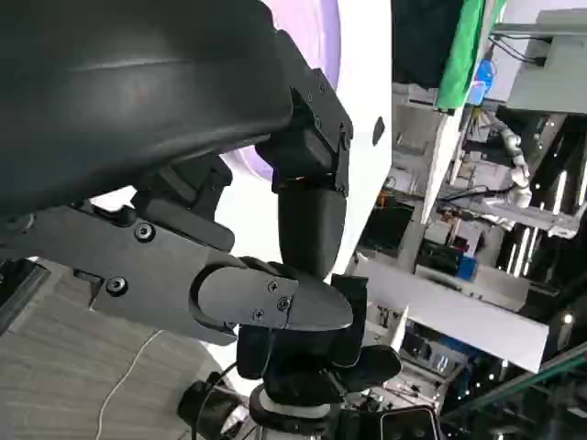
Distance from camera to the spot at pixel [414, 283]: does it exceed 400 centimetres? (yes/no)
No.
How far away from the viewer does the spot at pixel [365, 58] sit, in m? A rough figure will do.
0.55 metres.
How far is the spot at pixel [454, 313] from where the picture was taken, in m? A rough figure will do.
2.79 metres.
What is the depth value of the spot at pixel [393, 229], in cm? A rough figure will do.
279 centimetres.
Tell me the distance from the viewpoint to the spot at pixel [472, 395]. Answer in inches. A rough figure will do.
160 inches.
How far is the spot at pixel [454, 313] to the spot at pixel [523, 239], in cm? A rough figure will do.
242 centimetres.
